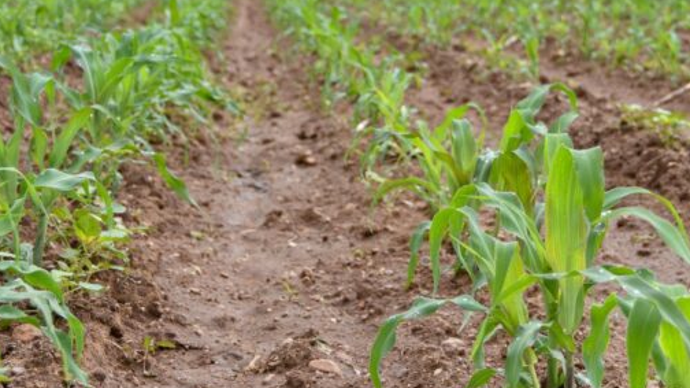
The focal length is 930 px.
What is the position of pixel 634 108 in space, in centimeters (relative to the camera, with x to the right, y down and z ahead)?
(187, -55, 593)

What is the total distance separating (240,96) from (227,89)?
0.30m

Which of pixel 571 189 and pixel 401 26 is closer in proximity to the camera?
pixel 571 189

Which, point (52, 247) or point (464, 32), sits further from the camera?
point (464, 32)

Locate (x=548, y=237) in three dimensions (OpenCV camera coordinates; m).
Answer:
(0.49, 0.11, 2.22)

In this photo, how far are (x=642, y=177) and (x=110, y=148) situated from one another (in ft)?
9.36

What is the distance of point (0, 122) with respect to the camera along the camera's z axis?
5.72m

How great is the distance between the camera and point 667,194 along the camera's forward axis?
15.3 ft

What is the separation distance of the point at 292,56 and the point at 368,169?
18.9 feet

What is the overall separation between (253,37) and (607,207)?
11.4 metres

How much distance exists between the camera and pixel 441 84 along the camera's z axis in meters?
8.45

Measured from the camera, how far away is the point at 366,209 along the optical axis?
475cm

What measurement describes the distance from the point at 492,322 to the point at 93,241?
1.85 meters

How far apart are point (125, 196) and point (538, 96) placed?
2.12 m

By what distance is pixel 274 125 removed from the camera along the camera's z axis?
283 inches

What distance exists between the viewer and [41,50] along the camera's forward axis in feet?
26.3

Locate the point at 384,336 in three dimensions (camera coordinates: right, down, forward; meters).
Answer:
(0.09, 0.34, 2.21)

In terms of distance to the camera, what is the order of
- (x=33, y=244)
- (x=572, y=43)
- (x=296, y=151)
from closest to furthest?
(x=33, y=244), (x=296, y=151), (x=572, y=43)

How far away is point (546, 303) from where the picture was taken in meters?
2.28

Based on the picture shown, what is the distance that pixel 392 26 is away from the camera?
1308 centimetres

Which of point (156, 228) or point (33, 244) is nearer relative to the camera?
point (33, 244)

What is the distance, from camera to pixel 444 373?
282 centimetres

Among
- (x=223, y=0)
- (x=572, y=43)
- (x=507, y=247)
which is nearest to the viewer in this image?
(x=507, y=247)
